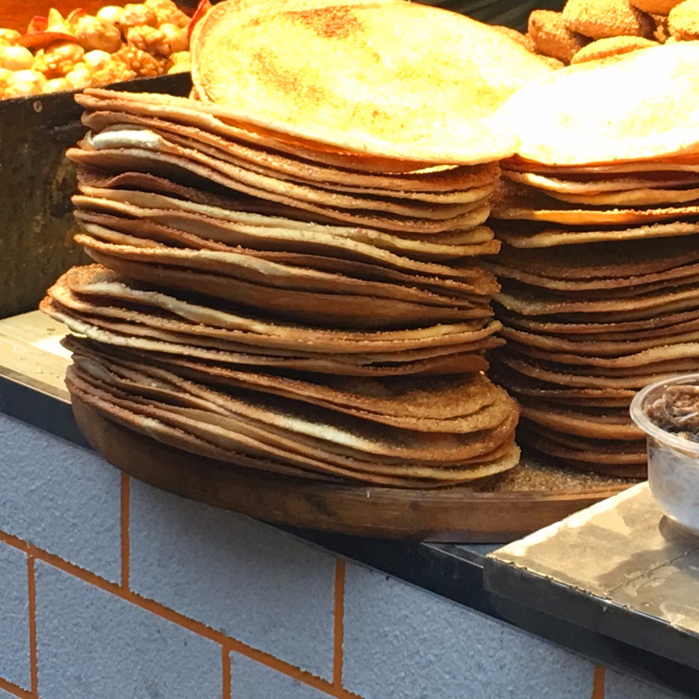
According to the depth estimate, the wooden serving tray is 1.44m from the camera.
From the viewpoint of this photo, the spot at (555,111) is 1.53m away.
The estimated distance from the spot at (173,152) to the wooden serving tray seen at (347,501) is 0.24m.
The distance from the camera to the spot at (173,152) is 1.42m.
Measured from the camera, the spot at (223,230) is 1.40m away.
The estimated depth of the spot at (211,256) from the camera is 1.40m.
